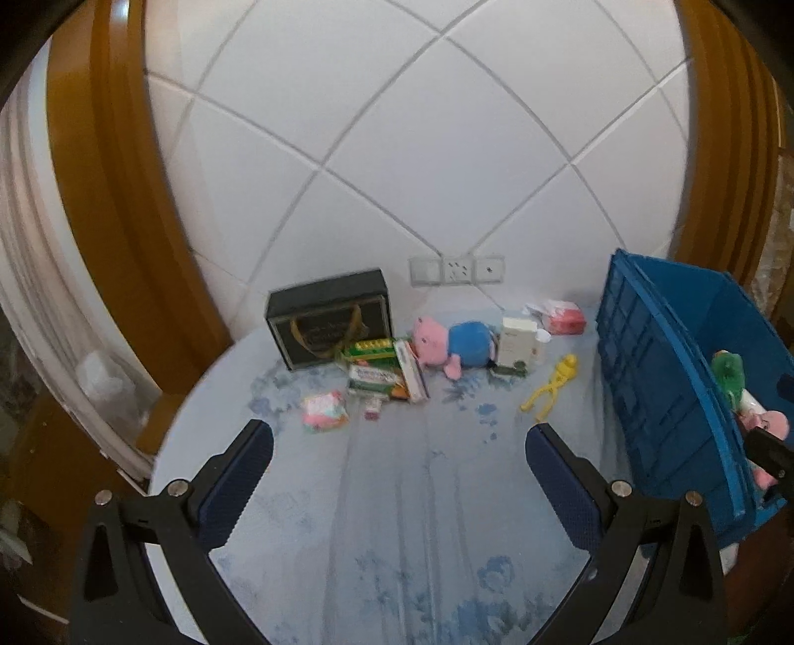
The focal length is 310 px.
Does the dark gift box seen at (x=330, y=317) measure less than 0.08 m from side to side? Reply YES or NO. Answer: NO.
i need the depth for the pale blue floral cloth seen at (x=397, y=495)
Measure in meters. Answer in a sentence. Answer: From the lens, the pale blue floral cloth seen at (x=397, y=495) is about 0.49 m away.
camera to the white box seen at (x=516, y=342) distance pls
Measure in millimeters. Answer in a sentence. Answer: The distance between the lens and the white box seen at (x=516, y=342) is 605 mm.
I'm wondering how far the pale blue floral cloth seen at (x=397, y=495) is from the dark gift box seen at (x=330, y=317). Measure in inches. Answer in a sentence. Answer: The dark gift box seen at (x=330, y=317) and the pale blue floral cloth seen at (x=397, y=495) are 16 in apart.
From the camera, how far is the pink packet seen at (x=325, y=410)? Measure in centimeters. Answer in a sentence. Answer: From the viewpoint of this photo, the pink packet seen at (x=325, y=410) is 60 cm away.
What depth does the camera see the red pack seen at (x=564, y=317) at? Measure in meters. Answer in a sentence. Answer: Seen from the camera, the red pack seen at (x=564, y=317) lies at a depth of 0.73 m.
